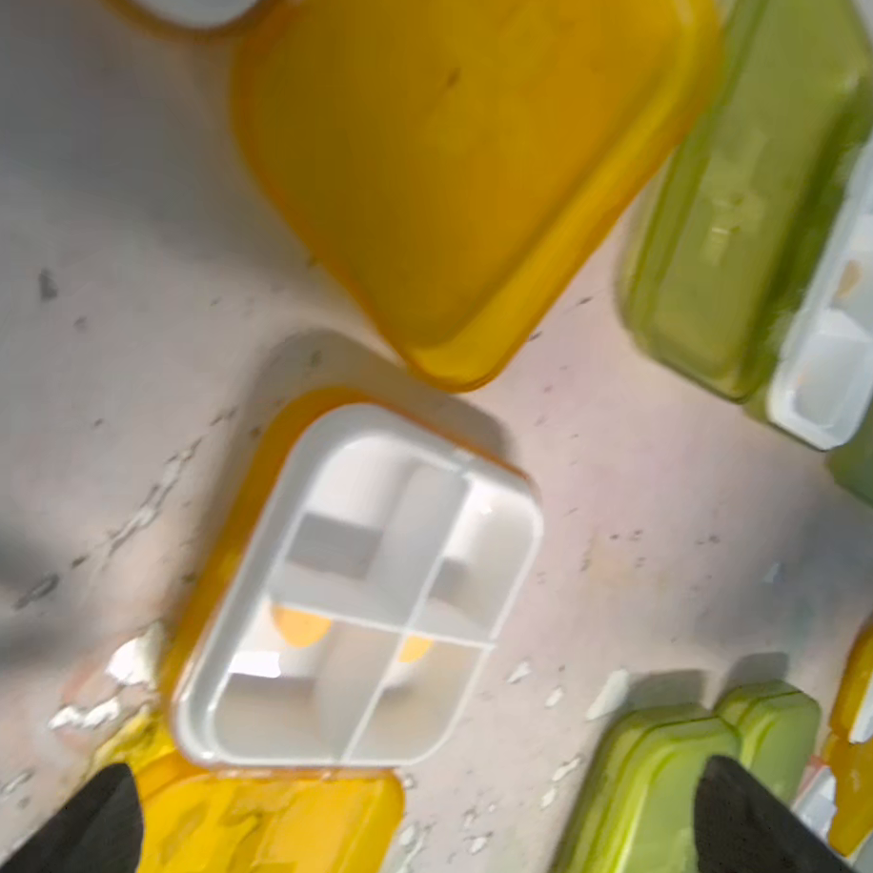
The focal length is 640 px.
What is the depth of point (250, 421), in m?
0.115
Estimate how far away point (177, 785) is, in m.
0.123
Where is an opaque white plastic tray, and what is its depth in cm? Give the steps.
Location: (333, 668)
Edges: (285, 766), (444, 441)
Span in the image = √((444 - 285)² + (766 - 441)²) = 362 px
Physical span ≈ 7.1 cm
Distance from the camera = focal length × physical span / span in the image = 640 × 7.1 / 362 = 12.6 cm
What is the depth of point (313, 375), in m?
0.120
